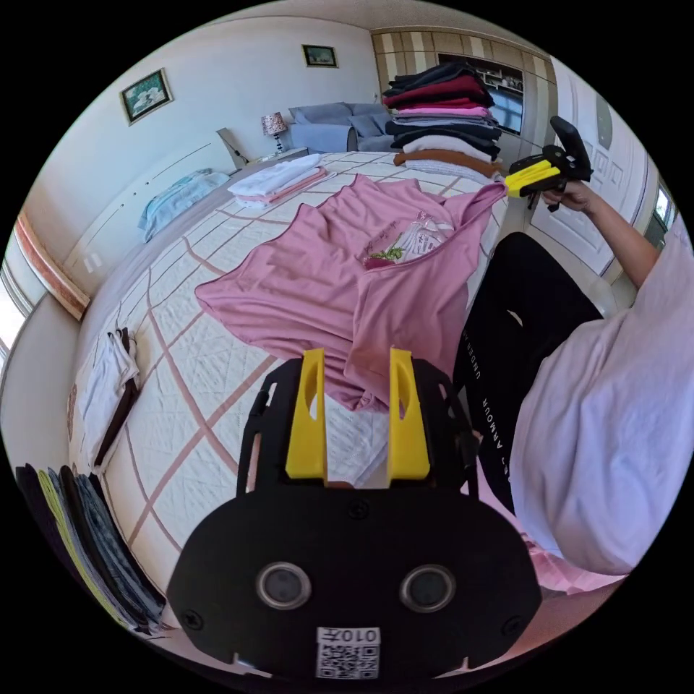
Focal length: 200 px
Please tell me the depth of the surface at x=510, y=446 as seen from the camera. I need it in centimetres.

22.1

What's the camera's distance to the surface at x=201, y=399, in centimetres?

22.3

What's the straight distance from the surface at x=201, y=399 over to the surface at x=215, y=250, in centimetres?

41.5

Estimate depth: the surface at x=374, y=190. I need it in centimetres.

40.8

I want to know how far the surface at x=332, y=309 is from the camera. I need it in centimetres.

25.8

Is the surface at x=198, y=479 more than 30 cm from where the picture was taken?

No

